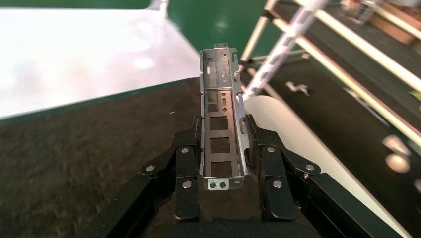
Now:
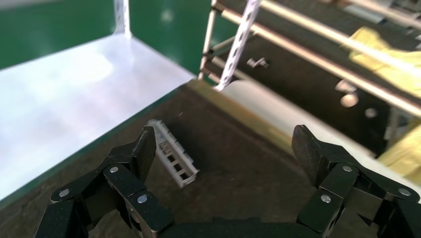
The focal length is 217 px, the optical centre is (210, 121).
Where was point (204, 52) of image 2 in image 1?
[242, 59]
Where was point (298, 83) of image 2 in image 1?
[338, 124]
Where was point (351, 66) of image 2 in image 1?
[420, 122]
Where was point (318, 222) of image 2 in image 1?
on the gripper
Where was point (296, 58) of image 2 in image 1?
[343, 96]
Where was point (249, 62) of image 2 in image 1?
[287, 84]
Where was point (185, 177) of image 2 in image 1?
hidden
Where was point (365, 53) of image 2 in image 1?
out of view
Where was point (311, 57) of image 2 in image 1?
[366, 97]
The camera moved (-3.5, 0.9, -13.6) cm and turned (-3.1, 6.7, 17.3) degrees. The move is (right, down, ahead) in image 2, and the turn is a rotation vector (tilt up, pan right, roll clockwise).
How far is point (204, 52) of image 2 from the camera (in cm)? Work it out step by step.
In image 1: (242, 59)
Lens distortion: small
With the camera's turn undone = (242, 59) rotated by (3.1, -6.7, -17.3) degrees = (195, 44)
Shift in x = 195 - 204 = -9 px, too small to triangulate
Depth: about 127.2 cm
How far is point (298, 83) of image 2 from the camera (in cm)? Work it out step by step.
In image 1: (338, 124)
Lens distortion: small
With the camera's turn undone = (338, 124) rotated by (3.1, -6.7, -17.3) degrees = (301, 80)
Shift in x = 301 - 298 = 3 px, too small to triangulate
Depth: about 133.5 cm
